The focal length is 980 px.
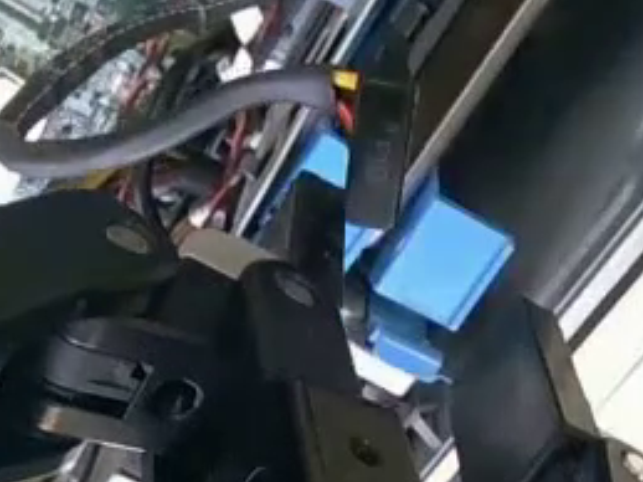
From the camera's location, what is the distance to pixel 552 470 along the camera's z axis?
116 millimetres

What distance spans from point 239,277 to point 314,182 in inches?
1.52

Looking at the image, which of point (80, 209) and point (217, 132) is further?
point (217, 132)

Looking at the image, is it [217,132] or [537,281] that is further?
[217,132]

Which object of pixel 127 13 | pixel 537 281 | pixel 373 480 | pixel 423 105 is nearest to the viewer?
pixel 373 480

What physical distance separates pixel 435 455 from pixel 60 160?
118 millimetres

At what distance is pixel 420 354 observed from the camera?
22.3 centimetres

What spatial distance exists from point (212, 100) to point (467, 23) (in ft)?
0.224

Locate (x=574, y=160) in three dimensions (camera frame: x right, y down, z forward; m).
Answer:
(0.064, -0.020, 0.248)

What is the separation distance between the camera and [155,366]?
103 millimetres

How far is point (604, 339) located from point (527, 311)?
286 mm

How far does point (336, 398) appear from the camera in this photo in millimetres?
91

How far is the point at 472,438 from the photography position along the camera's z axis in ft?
0.454

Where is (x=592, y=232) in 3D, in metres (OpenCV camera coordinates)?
(0.061, -0.002, 0.217)

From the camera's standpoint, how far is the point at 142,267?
0.345ft

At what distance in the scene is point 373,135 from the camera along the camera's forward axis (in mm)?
142

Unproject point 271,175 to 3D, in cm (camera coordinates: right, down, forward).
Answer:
(-1.0, -1.4, 21.5)

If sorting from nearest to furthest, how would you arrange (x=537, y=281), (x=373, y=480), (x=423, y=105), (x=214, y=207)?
(x=373, y=480) → (x=423, y=105) → (x=537, y=281) → (x=214, y=207)

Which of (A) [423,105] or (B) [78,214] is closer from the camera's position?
(B) [78,214]

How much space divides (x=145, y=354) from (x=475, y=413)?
0.058 m

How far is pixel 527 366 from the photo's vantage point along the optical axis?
0.132 meters

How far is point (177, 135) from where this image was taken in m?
0.157
